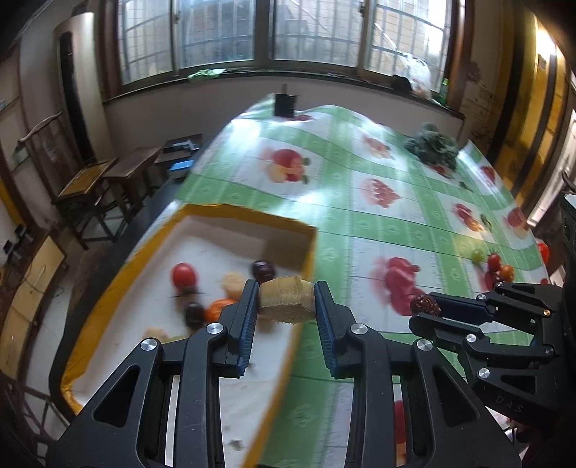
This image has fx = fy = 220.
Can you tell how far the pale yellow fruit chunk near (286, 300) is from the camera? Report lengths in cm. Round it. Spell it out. ten centimetres
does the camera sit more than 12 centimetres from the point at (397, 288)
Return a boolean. true
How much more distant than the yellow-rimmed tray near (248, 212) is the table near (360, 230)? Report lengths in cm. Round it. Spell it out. five centimetres
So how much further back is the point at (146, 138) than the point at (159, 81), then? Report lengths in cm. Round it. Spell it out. twenty-one centimetres
